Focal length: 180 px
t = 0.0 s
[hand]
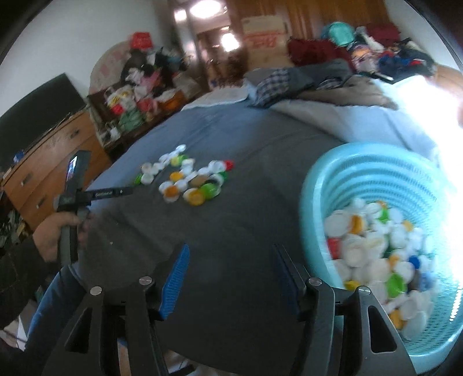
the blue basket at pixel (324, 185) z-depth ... 19.9 cm
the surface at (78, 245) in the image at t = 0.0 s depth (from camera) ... 24.0 cm
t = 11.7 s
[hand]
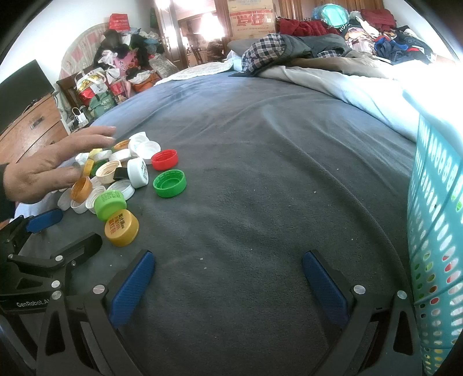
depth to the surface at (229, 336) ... 7.1 cm
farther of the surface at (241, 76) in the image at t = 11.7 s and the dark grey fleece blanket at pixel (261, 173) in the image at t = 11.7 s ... the surface at (241, 76) in the image at t = 11.7 s
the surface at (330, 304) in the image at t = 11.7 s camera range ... 6.1 cm
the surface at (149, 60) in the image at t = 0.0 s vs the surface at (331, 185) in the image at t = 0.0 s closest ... the surface at (331, 185) in the image at t = 0.0 s
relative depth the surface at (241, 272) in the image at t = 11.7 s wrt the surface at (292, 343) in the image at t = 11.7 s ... 3.3 cm
